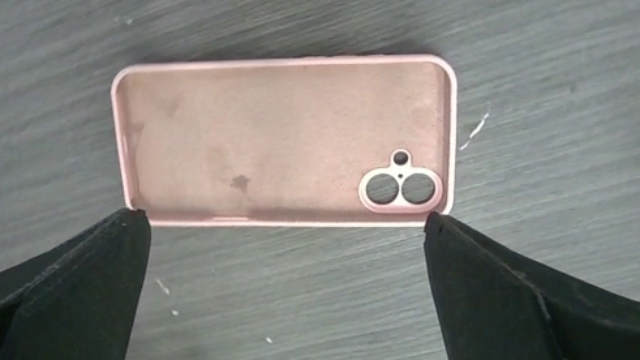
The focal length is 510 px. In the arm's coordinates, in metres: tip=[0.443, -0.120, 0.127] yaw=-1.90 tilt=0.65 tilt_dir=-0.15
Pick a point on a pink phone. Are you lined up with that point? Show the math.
Pink phone: at (312, 140)
Where the gripper would land if lowered vertically: (315, 143)
Error right in the image ≈ -0.002 m
Error up in the image ≈ 0.002 m
Image right, in the arm's axes = (cos(yaw), sin(yaw)) = (cos(-1.90), sin(-1.90)) = (-0.323, -0.946)
Image up, in the arm's axes = (-sin(yaw), cos(yaw)) = (0.946, -0.323)
Move = error right × image right + error up × image up = -0.002 × (-0.323, -0.946) + 0.002 × (0.946, -0.323) = (0.003, 0.001) m
Goal = tip + move = (0.443, -0.120) + (0.003, 0.001) = (0.446, -0.119) m
Distance to move = √(0.003² + 0.001²) = 0.003 m
Lined up (within 0.02 m)? 0.003 < 0.02, so yes
